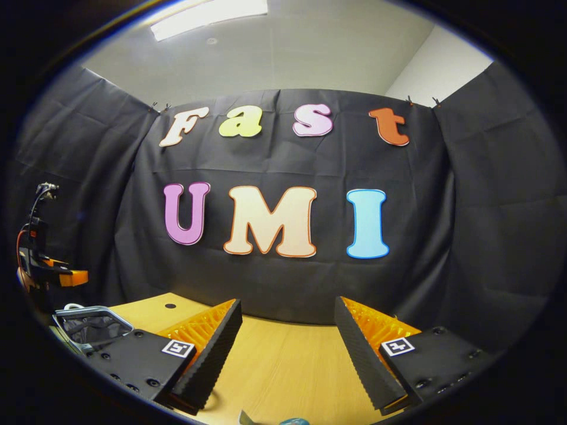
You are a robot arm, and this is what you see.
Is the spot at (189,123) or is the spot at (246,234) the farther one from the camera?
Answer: The spot at (189,123)
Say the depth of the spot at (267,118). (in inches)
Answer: 34.4 in
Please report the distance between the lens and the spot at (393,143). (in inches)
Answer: 30.0 in
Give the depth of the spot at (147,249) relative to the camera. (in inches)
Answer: 31.9 in
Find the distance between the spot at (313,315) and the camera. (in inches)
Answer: 26.3 in
